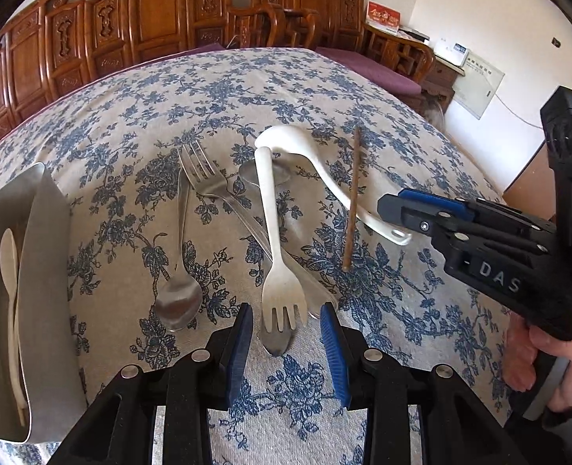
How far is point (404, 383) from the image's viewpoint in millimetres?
58

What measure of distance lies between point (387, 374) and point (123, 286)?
0.156 meters

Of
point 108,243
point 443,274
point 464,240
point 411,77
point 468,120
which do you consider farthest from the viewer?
point 468,120

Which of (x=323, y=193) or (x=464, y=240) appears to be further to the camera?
(x=323, y=193)

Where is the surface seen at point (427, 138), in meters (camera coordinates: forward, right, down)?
(0.310, 0.219, -0.150)

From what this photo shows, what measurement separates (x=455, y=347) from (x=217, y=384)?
169 millimetres

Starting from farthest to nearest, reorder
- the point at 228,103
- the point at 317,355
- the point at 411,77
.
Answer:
the point at 411,77, the point at 228,103, the point at 317,355

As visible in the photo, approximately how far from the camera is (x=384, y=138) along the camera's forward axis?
0.276 m

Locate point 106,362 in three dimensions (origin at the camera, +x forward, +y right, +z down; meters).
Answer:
(0.101, -0.110, 0.076)

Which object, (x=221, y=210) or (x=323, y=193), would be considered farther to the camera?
(x=323, y=193)

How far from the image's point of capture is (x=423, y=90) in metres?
1.099

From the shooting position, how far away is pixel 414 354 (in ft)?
0.425

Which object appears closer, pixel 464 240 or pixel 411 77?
pixel 464 240

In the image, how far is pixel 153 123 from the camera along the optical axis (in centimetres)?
24.0

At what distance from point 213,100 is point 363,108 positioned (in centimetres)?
22.0

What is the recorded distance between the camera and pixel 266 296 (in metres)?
0.139

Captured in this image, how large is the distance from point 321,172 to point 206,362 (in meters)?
0.171

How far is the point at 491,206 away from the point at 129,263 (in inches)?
10.23

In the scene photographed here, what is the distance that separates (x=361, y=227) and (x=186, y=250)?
0.430ft

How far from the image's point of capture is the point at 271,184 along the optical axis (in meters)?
0.170

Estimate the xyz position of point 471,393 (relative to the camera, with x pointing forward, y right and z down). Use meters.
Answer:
(0.046, 0.059, 0.050)

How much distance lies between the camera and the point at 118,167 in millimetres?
192

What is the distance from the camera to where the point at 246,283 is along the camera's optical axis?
0.477 ft
